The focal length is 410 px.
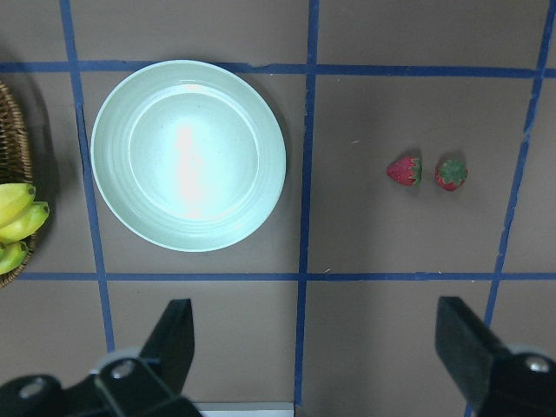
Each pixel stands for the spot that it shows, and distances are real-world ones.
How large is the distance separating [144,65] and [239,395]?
426 millimetres

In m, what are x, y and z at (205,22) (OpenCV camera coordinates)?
(-0.077, -0.180, 0.395)

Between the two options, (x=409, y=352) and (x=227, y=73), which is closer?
(x=227, y=73)

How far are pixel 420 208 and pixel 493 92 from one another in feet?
0.471

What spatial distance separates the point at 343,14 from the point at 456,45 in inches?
4.71

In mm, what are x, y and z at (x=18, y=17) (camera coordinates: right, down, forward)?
(-256, -183, 388)

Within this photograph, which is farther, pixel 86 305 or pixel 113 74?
pixel 86 305

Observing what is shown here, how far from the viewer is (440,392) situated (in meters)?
0.555

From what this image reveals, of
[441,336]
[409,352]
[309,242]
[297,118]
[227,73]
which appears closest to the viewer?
[441,336]

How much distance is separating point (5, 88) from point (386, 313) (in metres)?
0.479

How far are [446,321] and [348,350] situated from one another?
0.420m

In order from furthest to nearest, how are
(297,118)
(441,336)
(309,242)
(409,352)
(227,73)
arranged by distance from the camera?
1. (409,352)
2. (309,242)
3. (297,118)
4. (227,73)
5. (441,336)

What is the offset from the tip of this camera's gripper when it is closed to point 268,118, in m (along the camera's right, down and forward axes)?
(-0.028, -0.128, 0.249)

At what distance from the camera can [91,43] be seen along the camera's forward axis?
1.307 ft

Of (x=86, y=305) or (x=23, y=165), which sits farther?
(x=86, y=305)

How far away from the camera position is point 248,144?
16.87 inches

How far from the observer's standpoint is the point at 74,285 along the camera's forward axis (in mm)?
483

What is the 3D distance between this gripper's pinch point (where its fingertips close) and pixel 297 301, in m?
0.350

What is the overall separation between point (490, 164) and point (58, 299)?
1.730ft

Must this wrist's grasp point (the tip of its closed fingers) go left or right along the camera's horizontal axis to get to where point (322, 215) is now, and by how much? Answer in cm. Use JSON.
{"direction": "right", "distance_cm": 3.2}

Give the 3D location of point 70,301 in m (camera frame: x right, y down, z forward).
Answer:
(-0.259, 0.113, 0.490)

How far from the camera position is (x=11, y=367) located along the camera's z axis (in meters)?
0.519

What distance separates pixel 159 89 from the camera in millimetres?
404

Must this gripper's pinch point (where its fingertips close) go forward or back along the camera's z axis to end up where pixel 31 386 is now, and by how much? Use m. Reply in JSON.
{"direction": "back", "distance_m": 0.067}

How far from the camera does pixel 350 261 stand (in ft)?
1.592

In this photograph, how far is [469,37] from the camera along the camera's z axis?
0.408 m

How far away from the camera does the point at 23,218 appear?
14.91 inches
